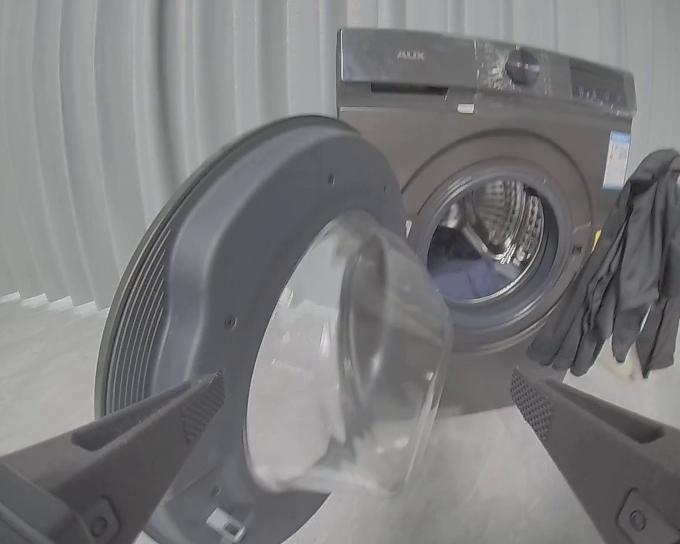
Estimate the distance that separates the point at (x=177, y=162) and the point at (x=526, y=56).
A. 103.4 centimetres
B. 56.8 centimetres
A
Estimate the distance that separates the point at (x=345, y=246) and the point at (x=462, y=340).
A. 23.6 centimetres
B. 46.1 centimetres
B
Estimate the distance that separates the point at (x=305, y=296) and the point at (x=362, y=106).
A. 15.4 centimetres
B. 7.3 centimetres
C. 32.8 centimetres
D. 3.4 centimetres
C
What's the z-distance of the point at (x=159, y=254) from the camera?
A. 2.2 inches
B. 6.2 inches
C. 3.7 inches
B
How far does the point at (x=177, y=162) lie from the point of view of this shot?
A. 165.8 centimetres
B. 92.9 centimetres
B
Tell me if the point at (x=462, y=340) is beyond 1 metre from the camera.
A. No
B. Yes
A
